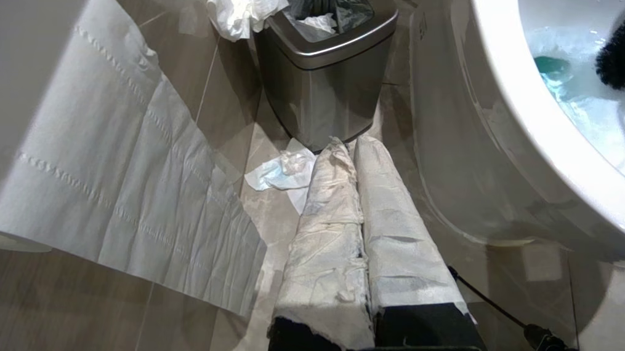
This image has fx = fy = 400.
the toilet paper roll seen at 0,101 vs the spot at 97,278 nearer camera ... The toilet paper roll seen at 0,101.
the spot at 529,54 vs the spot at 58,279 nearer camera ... The spot at 58,279.
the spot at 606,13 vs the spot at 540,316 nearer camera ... The spot at 606,13.
